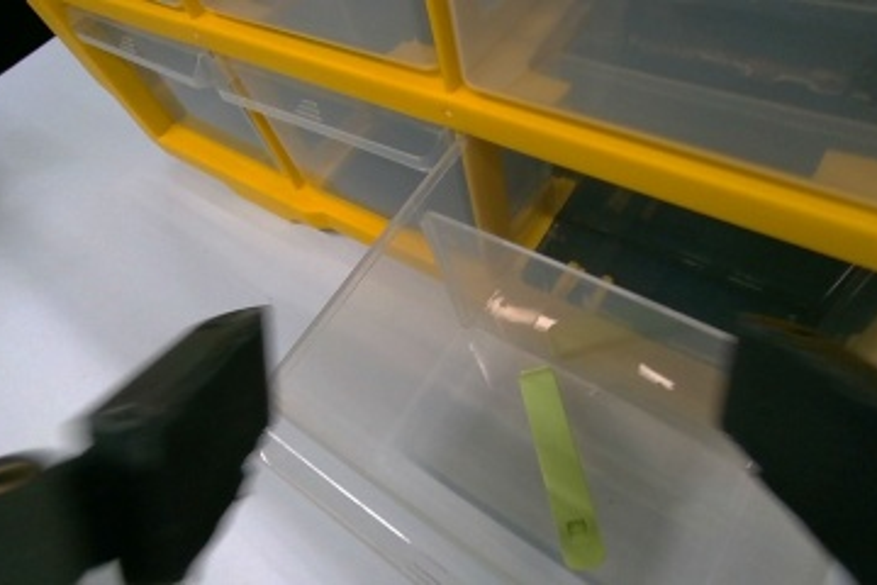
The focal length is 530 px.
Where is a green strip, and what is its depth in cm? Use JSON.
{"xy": [571, 500], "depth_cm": 16.9}
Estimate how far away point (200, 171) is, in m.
0.343
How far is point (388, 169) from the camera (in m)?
0.212
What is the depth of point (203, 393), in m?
0.068
